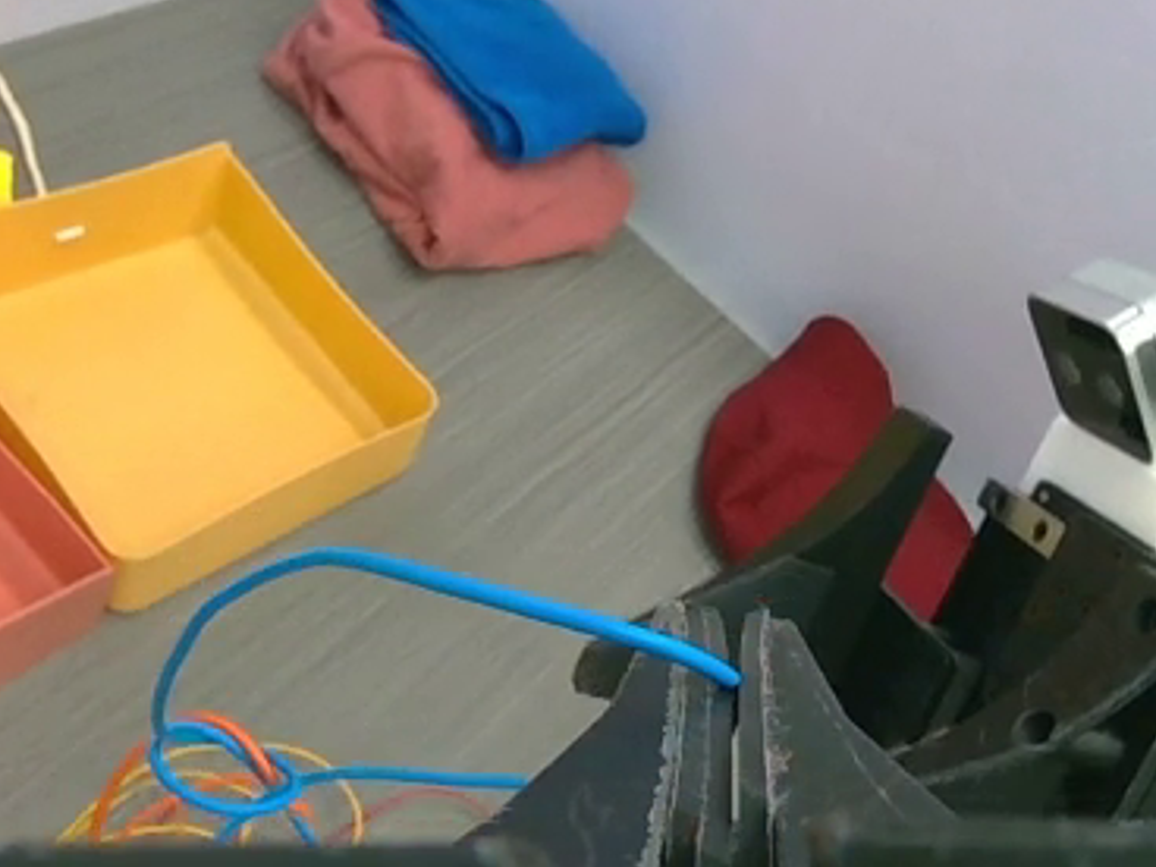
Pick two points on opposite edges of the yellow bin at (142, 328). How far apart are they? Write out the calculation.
Actual span ~ 20.6 cm
Opposite edges: (47, 196), (293, 525)
Span in pixels = sqrt((293 - 47)**2 + (525 - 196)**2) = 411 px
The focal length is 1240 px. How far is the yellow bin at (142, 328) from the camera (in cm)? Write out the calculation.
Depth = focal length * actual span / span in pixels = 1240 * 20.6 / 411 = 62.2 cm
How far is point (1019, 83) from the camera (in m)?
0.722
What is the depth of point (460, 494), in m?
0.690
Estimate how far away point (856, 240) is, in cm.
83.6
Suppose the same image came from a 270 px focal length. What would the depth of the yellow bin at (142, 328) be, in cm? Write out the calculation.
Depth = focal length * actual span / span in pixels = 270 * 20.6 / 411 = 13.5 cm
